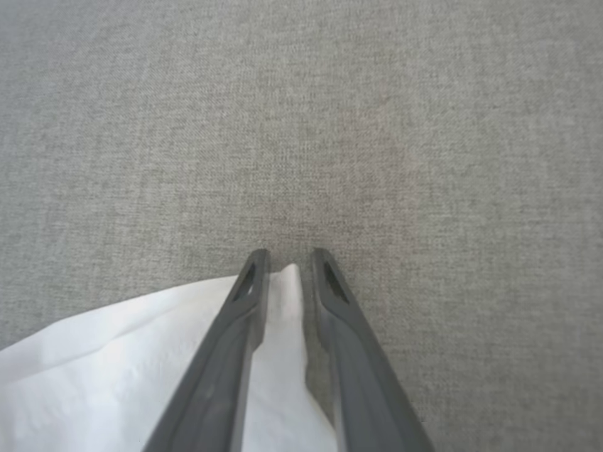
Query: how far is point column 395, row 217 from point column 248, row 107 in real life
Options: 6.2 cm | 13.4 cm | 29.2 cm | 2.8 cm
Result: 6.2 cm
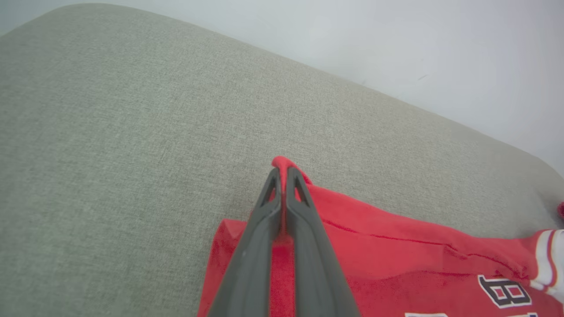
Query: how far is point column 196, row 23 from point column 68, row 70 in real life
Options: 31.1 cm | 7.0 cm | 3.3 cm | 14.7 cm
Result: 31.1 cm
